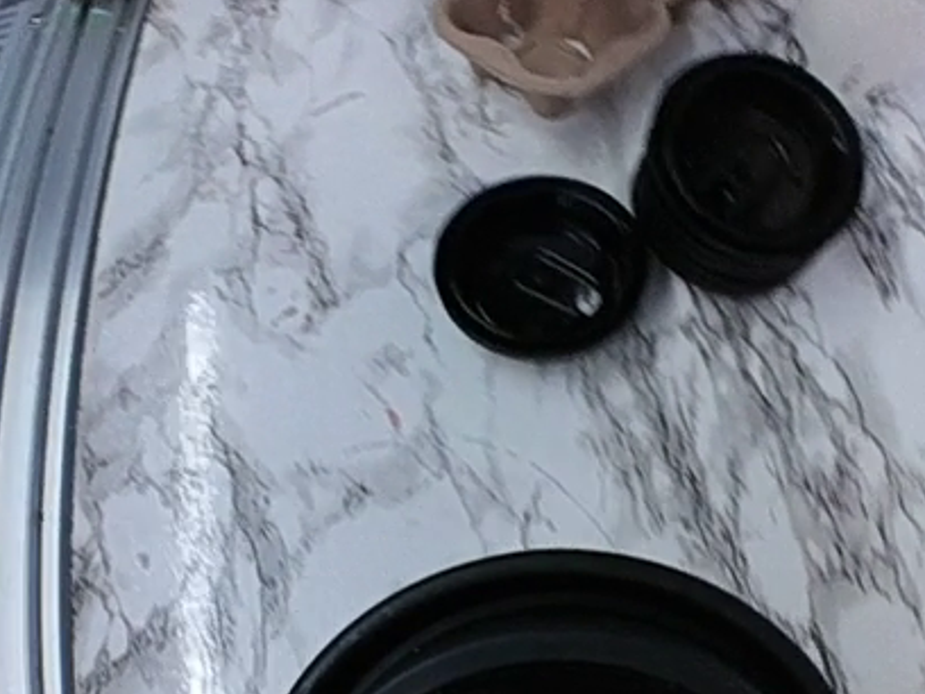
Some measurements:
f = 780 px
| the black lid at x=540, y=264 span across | 8.7 centimetres |
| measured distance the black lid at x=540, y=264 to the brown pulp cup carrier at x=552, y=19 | 16.2 centimetres |
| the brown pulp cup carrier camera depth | 38.0 centimetres |
